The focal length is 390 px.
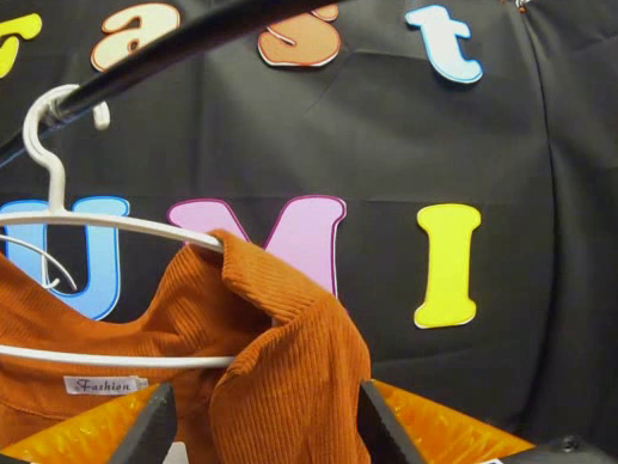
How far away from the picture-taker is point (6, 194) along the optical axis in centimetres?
62.8

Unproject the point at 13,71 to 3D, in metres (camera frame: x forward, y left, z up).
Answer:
(0.631, 0.695, 0.434)

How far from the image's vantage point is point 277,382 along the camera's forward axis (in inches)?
7.83

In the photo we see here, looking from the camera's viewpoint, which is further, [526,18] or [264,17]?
[526,18]

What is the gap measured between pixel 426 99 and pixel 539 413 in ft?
3.15

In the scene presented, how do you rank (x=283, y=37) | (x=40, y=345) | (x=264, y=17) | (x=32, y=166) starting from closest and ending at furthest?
(x=264, y=17) → (x=40, y=345) → (x=32, y=166) → (x=283, y=37)

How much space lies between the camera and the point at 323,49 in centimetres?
79.9

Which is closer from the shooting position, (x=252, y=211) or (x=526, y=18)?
(x=252, y=211)

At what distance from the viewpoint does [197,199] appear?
714 mm

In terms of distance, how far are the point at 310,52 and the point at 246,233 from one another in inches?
19.49

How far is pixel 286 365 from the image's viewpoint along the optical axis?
0.654 ft

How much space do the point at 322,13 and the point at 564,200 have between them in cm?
81.3

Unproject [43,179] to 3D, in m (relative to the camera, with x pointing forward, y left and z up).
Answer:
(0.652, 0.550, 0.119)

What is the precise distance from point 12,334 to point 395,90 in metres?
0.87

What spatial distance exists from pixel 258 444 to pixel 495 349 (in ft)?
2.56

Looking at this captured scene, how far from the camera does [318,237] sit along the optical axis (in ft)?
2.45

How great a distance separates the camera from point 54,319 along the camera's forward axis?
220 mm

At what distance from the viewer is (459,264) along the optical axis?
0.79m

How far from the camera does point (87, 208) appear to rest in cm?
66.6

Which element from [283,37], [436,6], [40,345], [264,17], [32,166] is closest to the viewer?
[264,17]

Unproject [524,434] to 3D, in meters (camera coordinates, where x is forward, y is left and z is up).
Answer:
(0.788, -0.611, -0.632)

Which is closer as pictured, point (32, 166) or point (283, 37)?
point (32, 166)

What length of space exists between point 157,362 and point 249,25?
0.20 metres
